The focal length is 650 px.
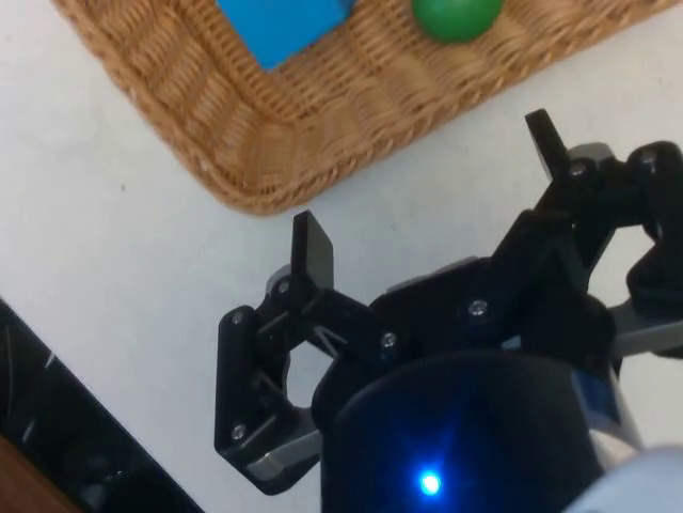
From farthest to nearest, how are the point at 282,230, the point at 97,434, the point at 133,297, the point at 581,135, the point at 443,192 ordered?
the point at 97,434 > the point at 133,297 > the point at 282,230 > the point at 443,192 > the point at 581,135

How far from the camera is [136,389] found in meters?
0.574

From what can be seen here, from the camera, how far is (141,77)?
0.343 m

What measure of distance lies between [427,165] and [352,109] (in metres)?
0.070

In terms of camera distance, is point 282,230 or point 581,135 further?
point 282,230

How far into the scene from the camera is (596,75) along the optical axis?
366 mm

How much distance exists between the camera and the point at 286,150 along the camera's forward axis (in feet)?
1.262

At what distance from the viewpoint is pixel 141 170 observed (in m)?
0.444

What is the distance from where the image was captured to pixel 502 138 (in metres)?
0.395

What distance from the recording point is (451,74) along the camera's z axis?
32.8 cm

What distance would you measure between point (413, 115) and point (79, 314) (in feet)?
1.125

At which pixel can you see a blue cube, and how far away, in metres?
(280, 24), 0.308 metres

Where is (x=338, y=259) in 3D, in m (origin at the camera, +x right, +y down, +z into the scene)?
(-0.004, -0.006, 0.461)

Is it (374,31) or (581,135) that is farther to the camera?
(581,135)

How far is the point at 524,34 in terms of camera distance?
312mm

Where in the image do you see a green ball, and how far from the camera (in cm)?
(458,16), 32.1 cm

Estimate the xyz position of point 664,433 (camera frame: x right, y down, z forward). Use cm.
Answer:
(25.0, 12.9, 51.0)

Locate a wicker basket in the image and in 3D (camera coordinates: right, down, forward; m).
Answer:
[268, 140], at (-0.045, -0.077, 0.390)

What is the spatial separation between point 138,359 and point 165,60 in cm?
28.3

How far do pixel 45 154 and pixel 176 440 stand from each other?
0.289m
